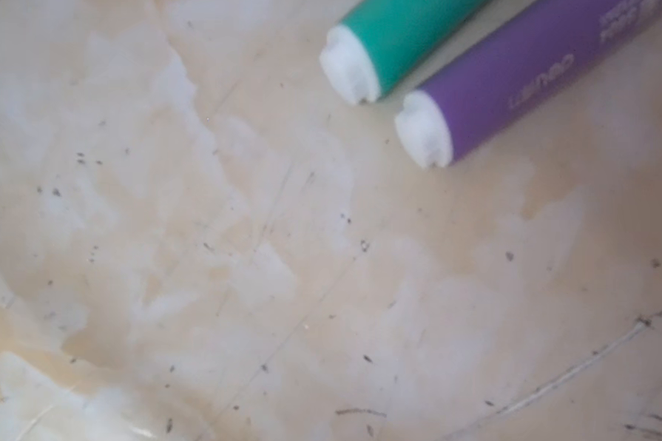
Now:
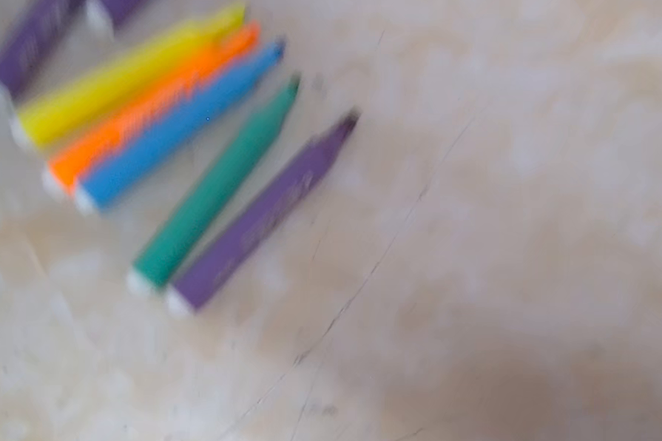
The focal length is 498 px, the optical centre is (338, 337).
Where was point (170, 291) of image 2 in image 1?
[413, 100]
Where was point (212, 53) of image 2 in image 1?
out of view
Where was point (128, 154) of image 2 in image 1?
out of view
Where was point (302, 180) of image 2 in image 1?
out of view
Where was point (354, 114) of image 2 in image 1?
out of view
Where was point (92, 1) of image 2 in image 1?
out of view
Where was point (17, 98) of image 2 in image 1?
out of view
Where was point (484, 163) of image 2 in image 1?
out of view
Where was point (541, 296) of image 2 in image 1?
out of view
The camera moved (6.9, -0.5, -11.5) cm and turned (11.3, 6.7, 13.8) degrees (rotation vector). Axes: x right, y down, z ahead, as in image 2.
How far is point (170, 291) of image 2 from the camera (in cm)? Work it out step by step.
Match in image 1: (413, 100)
Lens distortion: small, but non-square pixels can throw off triangulation
Estimated depth ≈ 22.3 cm
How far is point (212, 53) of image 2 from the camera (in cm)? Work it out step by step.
Match in image 1: out of view, so can't triangulate
Estimated depth ≈ 24.8 cm
